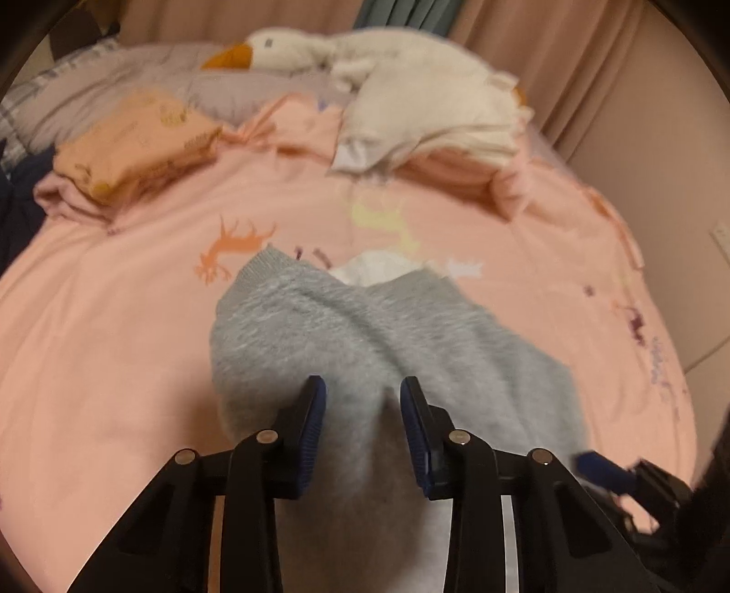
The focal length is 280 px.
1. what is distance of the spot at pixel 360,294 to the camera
about 14.0 cm
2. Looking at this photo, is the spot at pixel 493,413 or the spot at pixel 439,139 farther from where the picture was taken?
the spot at pixel 439,139
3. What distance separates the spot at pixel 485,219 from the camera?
about 35.3 cm
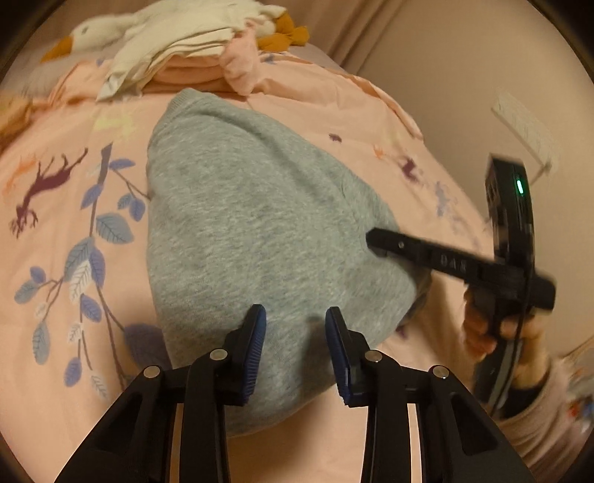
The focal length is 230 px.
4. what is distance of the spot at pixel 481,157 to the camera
about 74.0 cm
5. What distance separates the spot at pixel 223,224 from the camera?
about 13.3 cm
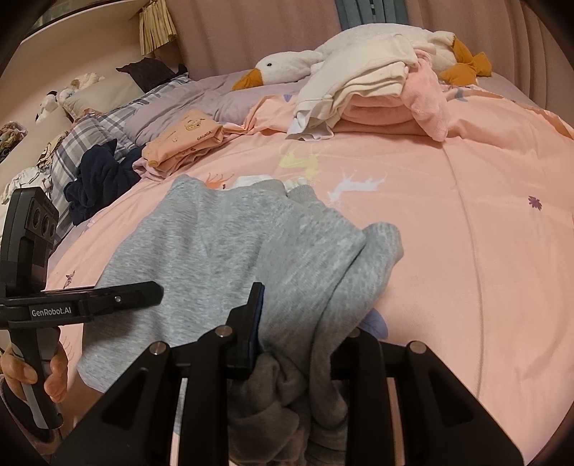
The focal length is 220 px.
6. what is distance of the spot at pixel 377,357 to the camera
about 6.3 cm
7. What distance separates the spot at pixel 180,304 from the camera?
about 14.1 cm
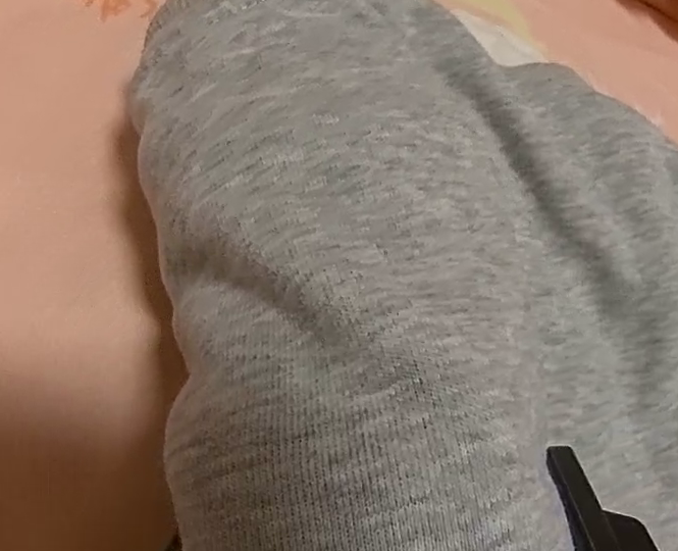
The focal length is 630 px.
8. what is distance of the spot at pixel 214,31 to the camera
about 12.7 cm
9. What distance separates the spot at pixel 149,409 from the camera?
about 12.8 cm
